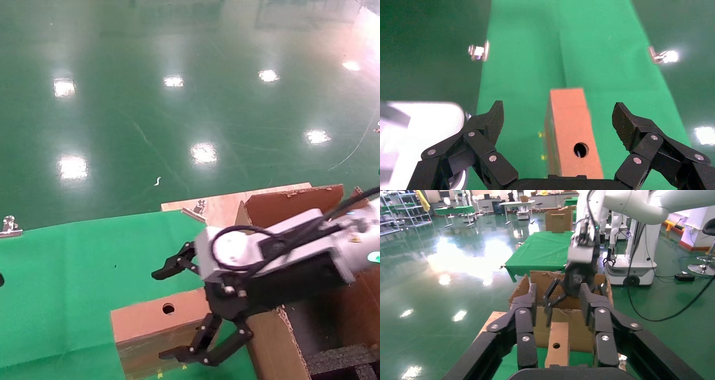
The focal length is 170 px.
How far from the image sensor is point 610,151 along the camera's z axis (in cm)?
43.3

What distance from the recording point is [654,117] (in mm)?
470

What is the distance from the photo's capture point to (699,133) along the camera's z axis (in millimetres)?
465

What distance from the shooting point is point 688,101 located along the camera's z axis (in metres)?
0.51

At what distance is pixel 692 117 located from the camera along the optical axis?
0.48 meters

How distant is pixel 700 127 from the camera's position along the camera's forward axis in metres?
0.47

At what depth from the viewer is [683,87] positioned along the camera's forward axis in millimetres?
527

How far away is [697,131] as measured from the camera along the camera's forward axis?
1.533ft

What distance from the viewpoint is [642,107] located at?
0.48 metres
